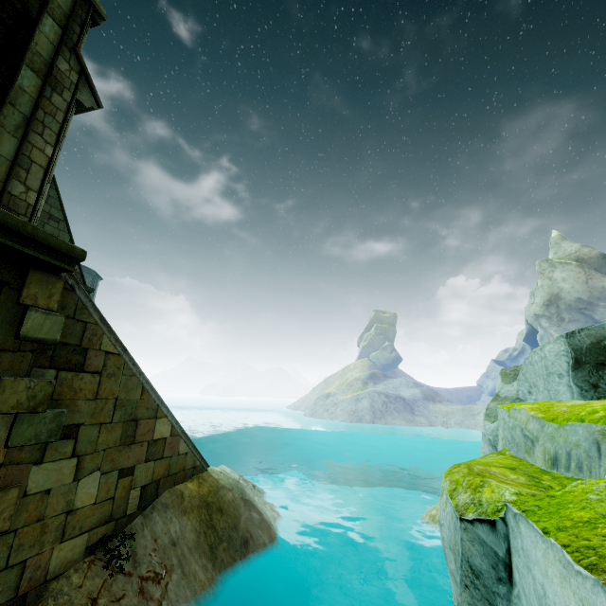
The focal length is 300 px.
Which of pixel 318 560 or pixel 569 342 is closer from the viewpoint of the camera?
pixel 569 342

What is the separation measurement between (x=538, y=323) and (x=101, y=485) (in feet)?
198

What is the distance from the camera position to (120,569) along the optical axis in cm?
457

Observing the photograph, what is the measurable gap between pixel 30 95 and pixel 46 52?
3.75 ft

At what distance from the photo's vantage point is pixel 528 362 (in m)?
7.28

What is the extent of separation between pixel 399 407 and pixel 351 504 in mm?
35396

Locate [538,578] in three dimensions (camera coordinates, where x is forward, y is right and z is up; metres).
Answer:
(2.12, 1.65, -1.93)

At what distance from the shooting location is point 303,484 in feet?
42.5

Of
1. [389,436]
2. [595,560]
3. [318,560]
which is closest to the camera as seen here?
[595,560]

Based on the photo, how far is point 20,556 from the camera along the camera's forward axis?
12.0 ft

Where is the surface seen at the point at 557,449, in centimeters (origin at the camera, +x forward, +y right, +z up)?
(422, 354, -204)

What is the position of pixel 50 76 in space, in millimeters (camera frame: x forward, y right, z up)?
(6262, -5215, 4687)

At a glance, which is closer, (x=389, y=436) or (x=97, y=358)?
(x=97, y=358)

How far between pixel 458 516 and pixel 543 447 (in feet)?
8.14

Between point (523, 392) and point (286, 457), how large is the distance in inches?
1310

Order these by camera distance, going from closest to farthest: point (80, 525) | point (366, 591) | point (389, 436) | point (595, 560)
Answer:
point (595, 560)
point (80, 525)
point (366, 591)
point (389, 436)

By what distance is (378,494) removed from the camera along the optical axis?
39.1 feet

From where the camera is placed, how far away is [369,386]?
166ft

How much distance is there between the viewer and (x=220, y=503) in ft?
21.7

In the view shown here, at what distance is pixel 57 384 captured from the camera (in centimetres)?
415

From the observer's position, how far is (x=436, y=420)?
41469 mm

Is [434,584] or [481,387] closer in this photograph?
[434,584]

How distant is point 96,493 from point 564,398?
28.0 feet
